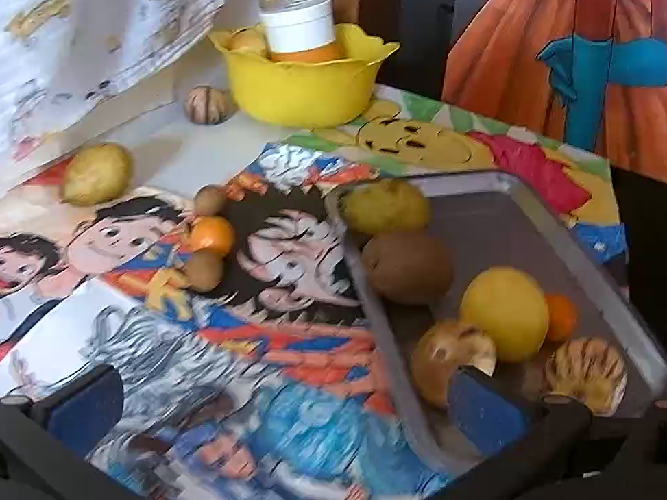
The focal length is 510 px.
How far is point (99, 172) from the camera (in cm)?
42.0
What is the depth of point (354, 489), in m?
0.24
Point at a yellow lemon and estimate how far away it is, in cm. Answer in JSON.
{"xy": [504, 301], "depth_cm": 29.1}
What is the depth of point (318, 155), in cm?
51.0
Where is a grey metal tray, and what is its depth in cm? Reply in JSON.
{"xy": [492, 220], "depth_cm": 43.4}
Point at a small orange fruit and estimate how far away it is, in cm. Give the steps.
Position in the image: (210, 233)
Edge pixels: (190, 230), (235, 239)
Size in the image = sqrt((235 - 190)**2 + (239 - 230)**2) = 46 px
Actual size ~ 3.4 cm
Distance from the camera = focal length * actual size / size in the image = 510 * 3.4 / 46 = 37.7 cm
